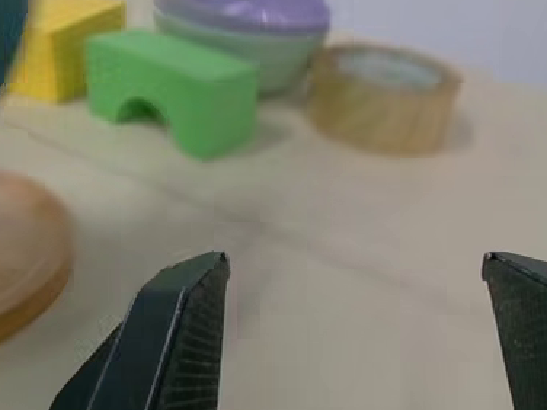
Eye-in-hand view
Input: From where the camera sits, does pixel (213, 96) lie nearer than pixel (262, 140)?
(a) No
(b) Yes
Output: b
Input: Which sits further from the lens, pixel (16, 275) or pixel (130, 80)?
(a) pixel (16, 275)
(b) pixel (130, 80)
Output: b
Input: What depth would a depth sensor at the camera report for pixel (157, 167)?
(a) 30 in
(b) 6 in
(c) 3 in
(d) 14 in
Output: d
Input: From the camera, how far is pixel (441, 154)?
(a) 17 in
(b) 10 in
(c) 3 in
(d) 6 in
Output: a
